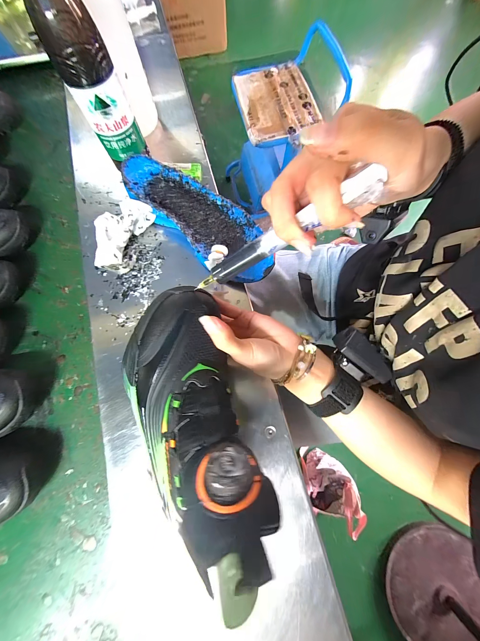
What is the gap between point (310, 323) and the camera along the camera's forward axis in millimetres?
443

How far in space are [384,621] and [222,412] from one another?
122.7 centimetres

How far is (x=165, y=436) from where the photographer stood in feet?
0.591

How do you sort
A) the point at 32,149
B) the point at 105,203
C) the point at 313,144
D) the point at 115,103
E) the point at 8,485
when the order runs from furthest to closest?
the point at 32,149 → the point at 105,203 → the point at 115,103 → the point at 8,485 → the point at 313,144

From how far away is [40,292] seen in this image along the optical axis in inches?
14.50

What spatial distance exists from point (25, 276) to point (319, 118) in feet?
3.244

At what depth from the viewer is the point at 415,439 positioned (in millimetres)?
226

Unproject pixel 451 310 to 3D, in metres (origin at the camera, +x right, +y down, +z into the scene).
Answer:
(0.171, -0.008, 0.177)

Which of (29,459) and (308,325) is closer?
(29,459)

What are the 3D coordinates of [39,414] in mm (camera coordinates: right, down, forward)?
(-291, 136, 317)

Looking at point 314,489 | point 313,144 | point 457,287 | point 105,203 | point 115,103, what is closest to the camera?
point 313,144

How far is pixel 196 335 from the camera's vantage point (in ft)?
0.653

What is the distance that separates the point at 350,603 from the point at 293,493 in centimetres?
94.2

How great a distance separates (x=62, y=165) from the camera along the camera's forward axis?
16.98 inches

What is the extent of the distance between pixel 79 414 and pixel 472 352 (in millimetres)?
445

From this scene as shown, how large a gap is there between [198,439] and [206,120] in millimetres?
1872

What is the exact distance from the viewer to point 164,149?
0.443 meters

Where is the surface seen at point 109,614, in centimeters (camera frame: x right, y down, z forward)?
(-15.8, 35.5, 26.5)

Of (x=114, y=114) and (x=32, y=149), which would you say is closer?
(x=114, y=114)

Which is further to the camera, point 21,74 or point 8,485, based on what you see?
point 21,74

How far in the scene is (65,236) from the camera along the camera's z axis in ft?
1.298

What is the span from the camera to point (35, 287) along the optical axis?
37.2cm

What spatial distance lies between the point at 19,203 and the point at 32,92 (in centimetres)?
28.2
